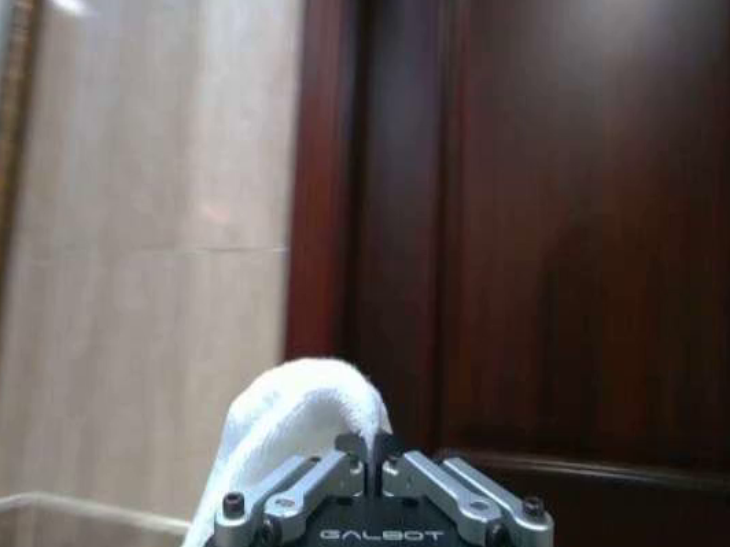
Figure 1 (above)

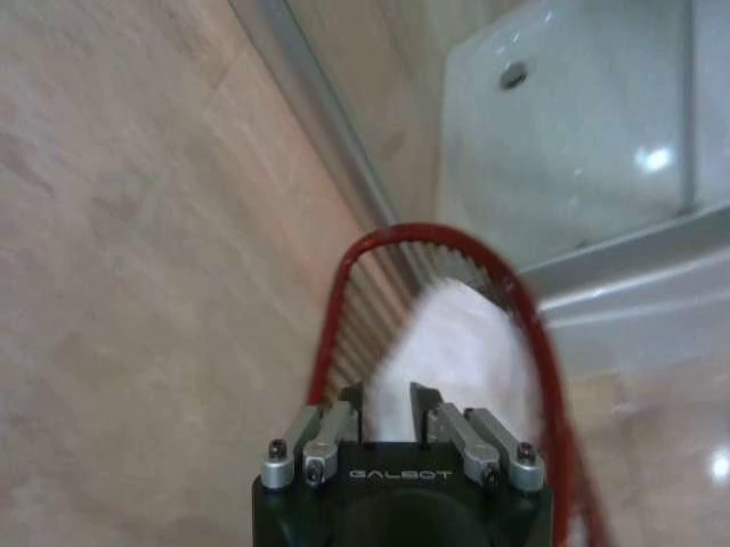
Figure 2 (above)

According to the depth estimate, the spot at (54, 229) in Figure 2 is 217 millimeters from the camera.
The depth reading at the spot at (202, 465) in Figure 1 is 615 millimeters.
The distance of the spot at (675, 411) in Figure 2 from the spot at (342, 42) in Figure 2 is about 621 millimeters.
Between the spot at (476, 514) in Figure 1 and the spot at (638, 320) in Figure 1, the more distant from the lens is the spot at (638, 320) in Figure 1.
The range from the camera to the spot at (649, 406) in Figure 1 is 614 millimeters.
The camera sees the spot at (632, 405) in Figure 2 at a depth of 589 millimeters.
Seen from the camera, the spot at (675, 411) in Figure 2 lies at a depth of 556 millimeters.
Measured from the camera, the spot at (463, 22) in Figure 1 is 755 millimeters away.
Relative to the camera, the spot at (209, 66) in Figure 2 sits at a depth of 336 millimeters.
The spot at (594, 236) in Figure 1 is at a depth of 663 millimeters.
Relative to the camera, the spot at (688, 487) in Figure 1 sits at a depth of 586 millimeters.
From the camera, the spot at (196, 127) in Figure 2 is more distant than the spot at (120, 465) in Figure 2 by 87 millimeters.
